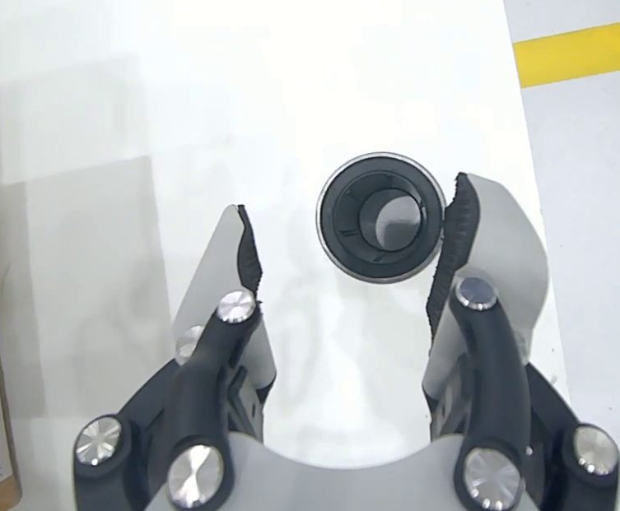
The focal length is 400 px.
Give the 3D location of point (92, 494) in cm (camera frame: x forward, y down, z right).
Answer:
(7.3, 4.1, -3.7)

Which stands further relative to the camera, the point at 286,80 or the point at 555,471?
the point at 286,80

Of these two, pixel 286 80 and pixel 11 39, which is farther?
pixel 11 39

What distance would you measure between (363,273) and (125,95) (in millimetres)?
204

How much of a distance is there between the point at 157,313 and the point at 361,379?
130 millimetres

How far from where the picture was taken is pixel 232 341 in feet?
0.283

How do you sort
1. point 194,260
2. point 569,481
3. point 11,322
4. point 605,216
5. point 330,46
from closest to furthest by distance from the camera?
point 569,481 < point 330,46 < point 194,260 < point 11,322 < point 605,216

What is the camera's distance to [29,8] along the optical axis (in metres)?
0.271

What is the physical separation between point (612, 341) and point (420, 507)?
0.848m

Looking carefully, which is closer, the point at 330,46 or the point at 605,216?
the point at 330,46

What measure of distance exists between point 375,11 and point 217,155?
125 millimetres

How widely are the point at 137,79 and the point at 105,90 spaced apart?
2.4 centimetres

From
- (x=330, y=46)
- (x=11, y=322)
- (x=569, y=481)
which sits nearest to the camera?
(x=569, y=481)

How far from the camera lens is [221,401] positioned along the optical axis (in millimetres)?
76

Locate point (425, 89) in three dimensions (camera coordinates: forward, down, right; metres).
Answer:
(0.199, -0.090, 0.060)

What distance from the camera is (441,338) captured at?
3.43 inches

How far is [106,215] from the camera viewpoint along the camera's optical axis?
0.261 metres

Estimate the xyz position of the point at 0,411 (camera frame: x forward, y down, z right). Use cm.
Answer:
(28.6, 10.4, -20.8)

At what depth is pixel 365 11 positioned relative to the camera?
20.5 centimetres

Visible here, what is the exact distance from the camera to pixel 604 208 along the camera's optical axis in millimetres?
675

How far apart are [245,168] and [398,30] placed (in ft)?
0.388

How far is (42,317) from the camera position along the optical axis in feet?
0.916

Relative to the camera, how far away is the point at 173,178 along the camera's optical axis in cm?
24.7
